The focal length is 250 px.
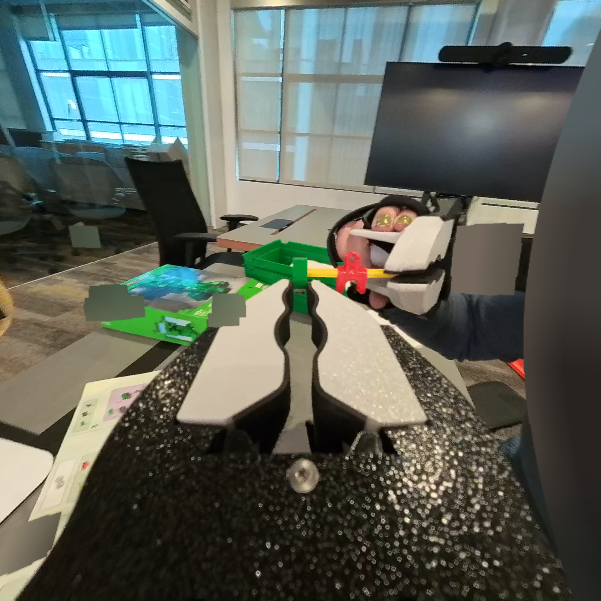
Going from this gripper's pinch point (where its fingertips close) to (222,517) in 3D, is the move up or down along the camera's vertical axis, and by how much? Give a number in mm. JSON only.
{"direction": "down", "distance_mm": 47}

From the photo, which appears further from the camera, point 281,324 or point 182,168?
point 182,168

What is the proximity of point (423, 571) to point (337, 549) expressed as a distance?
0.013 m

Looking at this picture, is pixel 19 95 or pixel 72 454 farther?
pixel 19 95

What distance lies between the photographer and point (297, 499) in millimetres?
47

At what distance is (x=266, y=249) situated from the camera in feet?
2.515

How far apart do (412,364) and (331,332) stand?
2.8 cm

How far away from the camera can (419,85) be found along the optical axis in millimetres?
2160

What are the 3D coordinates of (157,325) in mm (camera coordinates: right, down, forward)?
(-288, 51, 508)

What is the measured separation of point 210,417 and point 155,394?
0.72 inches

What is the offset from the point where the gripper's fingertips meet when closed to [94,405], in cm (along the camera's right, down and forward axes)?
(-31.0, 16.6, 23.5)

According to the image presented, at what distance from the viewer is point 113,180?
9.991ft

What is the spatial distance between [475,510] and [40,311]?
8.163 ft

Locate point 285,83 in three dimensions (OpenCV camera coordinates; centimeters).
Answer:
(-21.9, -305.8, 355.7)

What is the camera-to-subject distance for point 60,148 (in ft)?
9.648

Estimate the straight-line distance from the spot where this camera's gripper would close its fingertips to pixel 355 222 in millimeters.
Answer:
108

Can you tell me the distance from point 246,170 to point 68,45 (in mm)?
3279

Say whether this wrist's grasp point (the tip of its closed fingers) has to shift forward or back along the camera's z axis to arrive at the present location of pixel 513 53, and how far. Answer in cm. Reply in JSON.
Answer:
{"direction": "forward", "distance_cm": 175.2}

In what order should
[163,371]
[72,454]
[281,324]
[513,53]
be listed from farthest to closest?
[513,53] → [72,454] → [281,324] → [163,371]

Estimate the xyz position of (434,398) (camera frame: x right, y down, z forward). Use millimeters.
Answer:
(37, 27, 69)

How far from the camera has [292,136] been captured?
3.817 m

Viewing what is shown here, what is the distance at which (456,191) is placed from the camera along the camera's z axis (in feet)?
8.013

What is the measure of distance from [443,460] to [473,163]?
119.41 inches

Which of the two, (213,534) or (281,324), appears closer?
(213,534)

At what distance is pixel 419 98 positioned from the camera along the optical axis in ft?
7.202

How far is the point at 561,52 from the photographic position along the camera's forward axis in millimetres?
1827

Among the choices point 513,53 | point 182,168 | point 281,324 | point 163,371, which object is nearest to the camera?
point 163,371
